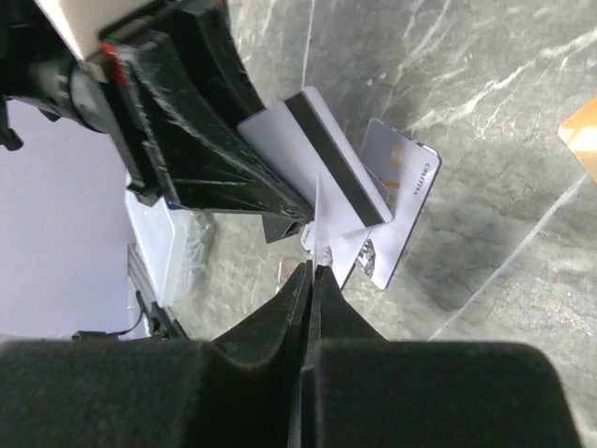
In this picture, how far from the camera is the point at [282, 141]? (Unit: mm) -> 214 millimeters
What's the camera's distance to the point at [176, 199]? (Unit: mm) -> 246 millimeters
Assess if the point at [520, 294] is at a larger distance from the camera than the point at [160, 127]. -> no
I want to know how far the point at [160, 127] is from the point at [118, 127]. (Unit: mm) -> 21 millimeters
How far off is the point at [282, 141] from the point at [564, 183]? (Unit: mm) -> 132 millimeters
Quick one: depth of the point at [564, 183]? (Unit: mm) -> 148 millimeters
What is the depth value of the point at [118, 127]? (Unit: mm) -> 210 millimeters
